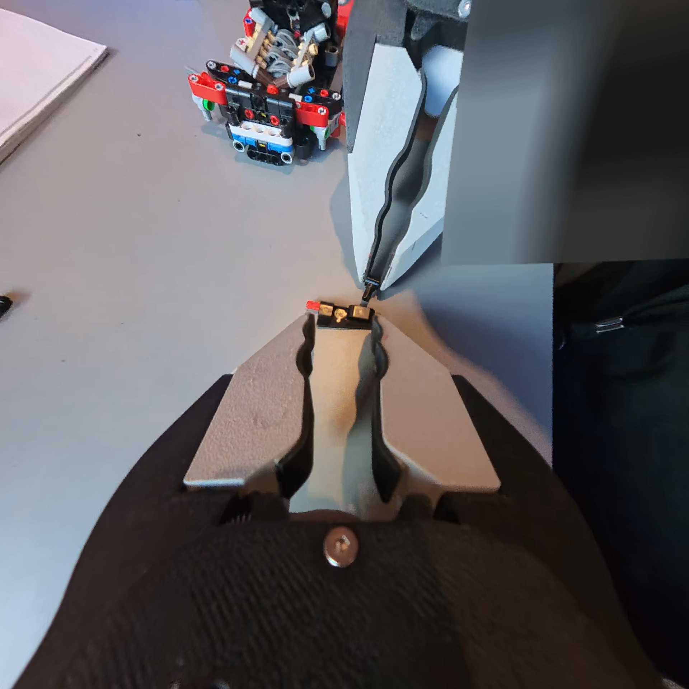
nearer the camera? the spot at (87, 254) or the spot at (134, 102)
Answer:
It looks like the spot at (87, 254) is nearer.
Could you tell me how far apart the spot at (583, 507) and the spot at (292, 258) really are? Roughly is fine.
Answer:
25 cm
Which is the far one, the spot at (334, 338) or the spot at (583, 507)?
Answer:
The farther one is the spot at (583, 507).
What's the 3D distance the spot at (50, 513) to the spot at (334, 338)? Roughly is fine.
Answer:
Around 15 cm.
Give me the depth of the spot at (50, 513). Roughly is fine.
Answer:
I'd estimate 13 cm.
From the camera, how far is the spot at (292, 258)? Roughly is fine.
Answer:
Around 18 cm.
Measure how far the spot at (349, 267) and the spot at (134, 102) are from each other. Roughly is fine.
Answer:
My estimate is 19 cm.
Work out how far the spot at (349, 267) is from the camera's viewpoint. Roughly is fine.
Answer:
The depth is 18 cm.
